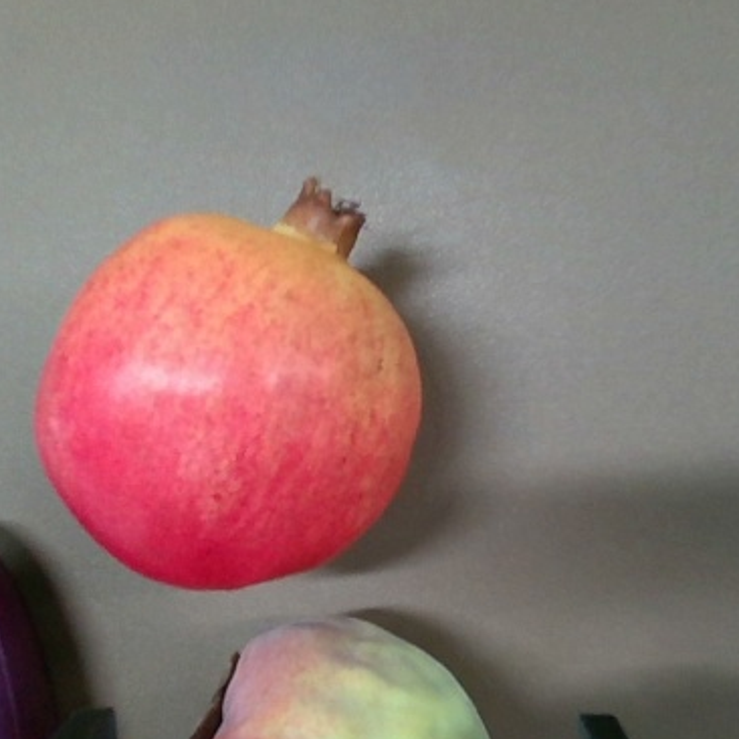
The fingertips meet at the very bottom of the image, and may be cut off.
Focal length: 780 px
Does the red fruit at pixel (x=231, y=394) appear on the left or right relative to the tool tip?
Left
